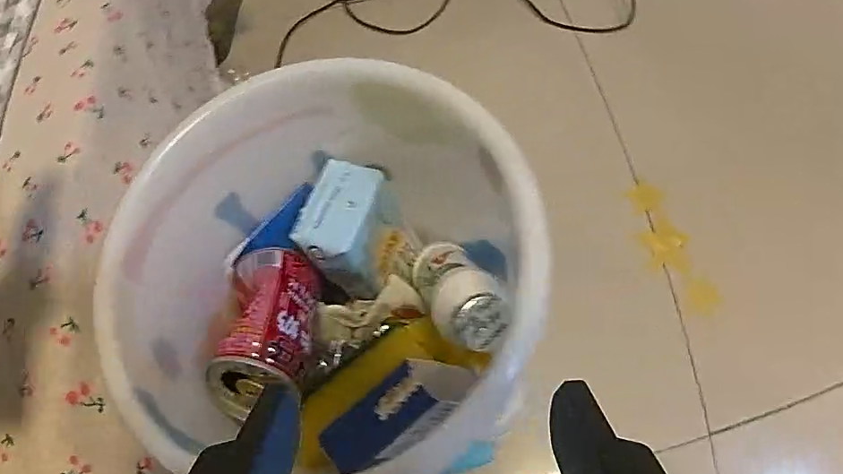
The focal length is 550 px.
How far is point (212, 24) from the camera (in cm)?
56.4
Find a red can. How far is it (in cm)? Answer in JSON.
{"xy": [266, 349], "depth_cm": 24.0}
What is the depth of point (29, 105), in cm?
24.8
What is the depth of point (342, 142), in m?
0.276
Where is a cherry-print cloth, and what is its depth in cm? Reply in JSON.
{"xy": [116, 66], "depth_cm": 26.9}
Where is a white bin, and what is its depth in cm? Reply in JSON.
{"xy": [465, 184], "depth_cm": 25.2}
